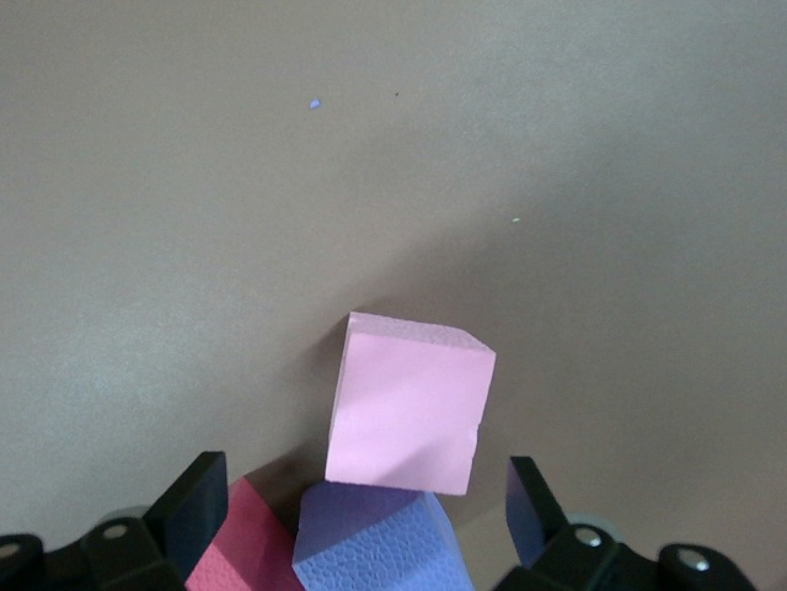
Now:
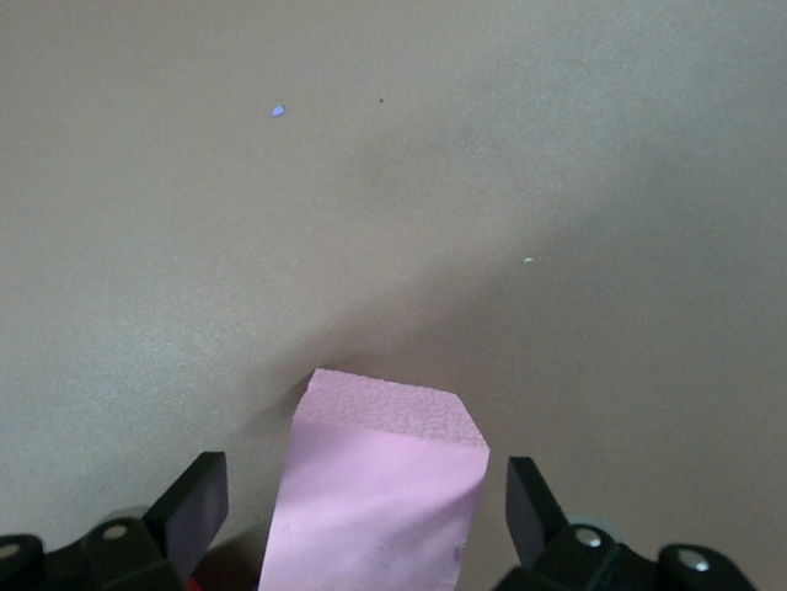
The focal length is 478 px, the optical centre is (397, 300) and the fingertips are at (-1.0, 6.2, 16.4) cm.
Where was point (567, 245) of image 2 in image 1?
[546, 207]
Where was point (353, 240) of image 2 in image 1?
[377, 207]
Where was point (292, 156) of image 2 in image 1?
[326, 141]
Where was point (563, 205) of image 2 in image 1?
[542, 175]
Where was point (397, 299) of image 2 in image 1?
[413, 254]
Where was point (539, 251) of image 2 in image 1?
[524, 213]
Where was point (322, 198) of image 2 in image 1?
[351, 174]
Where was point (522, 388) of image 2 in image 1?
[515, 322]
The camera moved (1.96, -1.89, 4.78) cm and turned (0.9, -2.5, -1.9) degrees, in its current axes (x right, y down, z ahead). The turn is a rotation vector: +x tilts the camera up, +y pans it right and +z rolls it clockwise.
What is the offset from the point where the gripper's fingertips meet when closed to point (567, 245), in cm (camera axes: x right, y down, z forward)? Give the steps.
Same point in image 1: (546, 207)
Lens distortion: small
Corrected for the turn = (546, 207) rotated by (-0.9, 2.5, 1.9) degrees = (572, 219)
Parallax in y = 219 - 245 = -26 px
Pixels from centre = 219 - 300 = -81 px
Depth = (focal length * move down - pixels from centre * move ahead) / parallax = (478 * (-1.89) - (-81) * 4.78) / (-26) = (-903.42 - (-387.18)) / (-26) = -516.24 / (-26) = 19.9 cm
Right of the camera = (x - centre x) * depth / focal length = (567 - 397) * 19.9 / 478 = 7.1 cm
Down from the camera = (y - centre y) * depth / focal length = (245 - 300) * 19.9 / 478 = -2.3 cm
Offset = (right, down, depth) - fingertips = (7.1, -2.3, 19.9) - (-1.0, 6.2, 16.4) = (8.1, -8.5, 3.5) cm
Between the fingers? no
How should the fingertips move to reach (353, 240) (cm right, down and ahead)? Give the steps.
Same point in image 1: (377, 207)
Lens distortion: small
Corrected for the turn = (377, 207) rotated by (-0.9, 2.5, 1.9) degrees = (401, 215)
Parallax in x = 401 - 353 = 48 px
Pixels from centre = 401 - 397 = 4 px
Depth = (focal length * move right - pixels from centre * move ahead) / parallax = (478 * 1.96 - 4 * 4.78) / 48 = (936.88 - 19.12) / 48 = 917.76 / 48 = 19.1 cm
Right of the camera = (x - centre x) * depth / focal length = (353 - 397) * 19.1 / 478 = -1.8 cm
Down from the camera = (y - centre y) * depth / focal length = (240 - 300) * 19.1 / 478 = -2.4 cm
Offset = (right, down, depth) - fingertips = (-1.8, -2.4, 19.1) - (-1.0, 6.2, 16.4) = (-0.8, -8.6, 2.7) cm
Between the fingers? no
